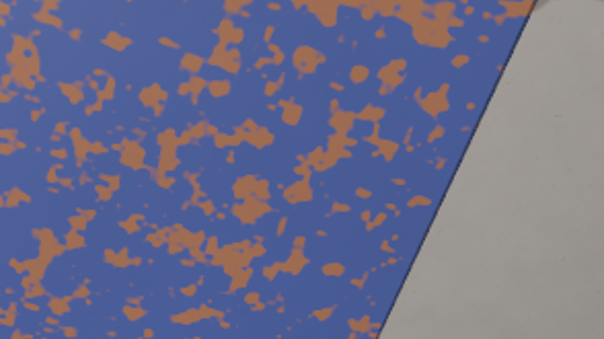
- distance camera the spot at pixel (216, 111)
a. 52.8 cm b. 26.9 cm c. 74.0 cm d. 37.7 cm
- b.
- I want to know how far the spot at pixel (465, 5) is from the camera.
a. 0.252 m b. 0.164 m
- a.
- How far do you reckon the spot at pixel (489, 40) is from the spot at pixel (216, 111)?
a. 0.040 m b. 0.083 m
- b.
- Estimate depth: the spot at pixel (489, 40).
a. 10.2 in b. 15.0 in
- a.
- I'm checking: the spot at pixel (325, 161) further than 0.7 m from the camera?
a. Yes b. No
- b.
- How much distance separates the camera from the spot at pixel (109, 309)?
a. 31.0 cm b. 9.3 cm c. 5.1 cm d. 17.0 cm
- a.
